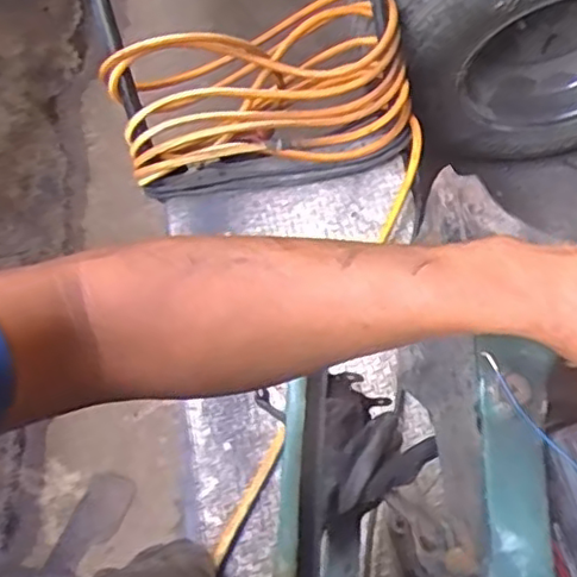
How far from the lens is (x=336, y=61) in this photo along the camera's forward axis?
109.5cm

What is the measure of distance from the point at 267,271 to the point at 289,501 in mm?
290

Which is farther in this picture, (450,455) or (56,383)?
(450,455)

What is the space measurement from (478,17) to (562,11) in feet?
1.185

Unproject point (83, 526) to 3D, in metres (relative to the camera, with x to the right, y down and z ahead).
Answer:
(-0.357, 0.408, 1.375)

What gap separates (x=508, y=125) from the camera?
1323 mm

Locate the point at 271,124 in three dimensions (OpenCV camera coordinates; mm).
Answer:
(-26, -264, 1108)

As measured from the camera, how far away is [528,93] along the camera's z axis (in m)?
1.333

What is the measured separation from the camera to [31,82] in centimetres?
167.4

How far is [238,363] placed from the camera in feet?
1.179

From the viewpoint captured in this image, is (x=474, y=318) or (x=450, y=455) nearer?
(x=474, y=318)

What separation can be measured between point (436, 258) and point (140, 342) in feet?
0.488

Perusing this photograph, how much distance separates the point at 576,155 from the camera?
1.450m

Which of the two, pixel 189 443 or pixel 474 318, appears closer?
pixel 474 318

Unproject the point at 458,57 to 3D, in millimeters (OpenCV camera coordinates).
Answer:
(285, -384, 1115)

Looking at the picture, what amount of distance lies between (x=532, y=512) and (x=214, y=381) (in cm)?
18.8

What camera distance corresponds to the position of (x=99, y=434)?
142.2 centimetres

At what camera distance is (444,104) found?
1234 mm

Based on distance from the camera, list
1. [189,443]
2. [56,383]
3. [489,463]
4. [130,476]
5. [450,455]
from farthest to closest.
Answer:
[130,476] > [189,443] > [450,455] > [489,463] > [56,383]

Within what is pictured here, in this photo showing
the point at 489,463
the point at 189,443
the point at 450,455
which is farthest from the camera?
the point at 189,443

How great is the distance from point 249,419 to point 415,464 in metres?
0.377

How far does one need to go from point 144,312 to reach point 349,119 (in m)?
0.814

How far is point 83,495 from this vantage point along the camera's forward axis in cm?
139.7
